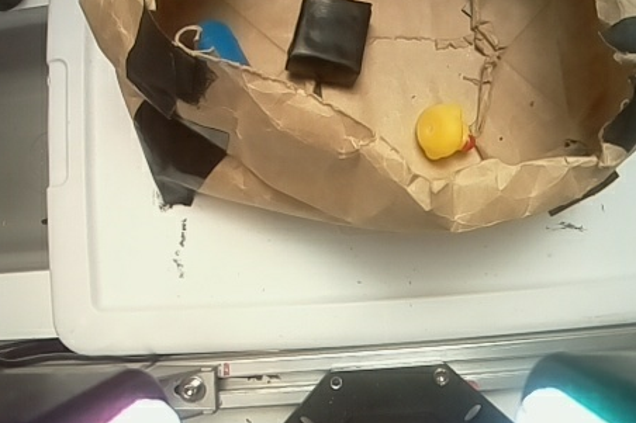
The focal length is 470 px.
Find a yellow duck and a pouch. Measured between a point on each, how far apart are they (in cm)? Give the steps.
Yellow duck: pixel (441, 132), depth ≈ 28.4 cm
Pouch: pixel (329, 33), depth ≈ 28.0 cm
Gap in the image plane ≈ 9.1 cm
Depth gap = 28.4 − 28.0 = 0.4 cm
Total distance = √(gap in the image plane² + depth gap²) = √(9.1² + 0.4²) = 9.1 cm
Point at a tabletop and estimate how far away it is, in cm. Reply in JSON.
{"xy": [328, 284], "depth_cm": 30.1}
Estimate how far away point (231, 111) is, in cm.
18.6
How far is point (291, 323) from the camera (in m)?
0.30
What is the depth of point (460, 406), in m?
0.25
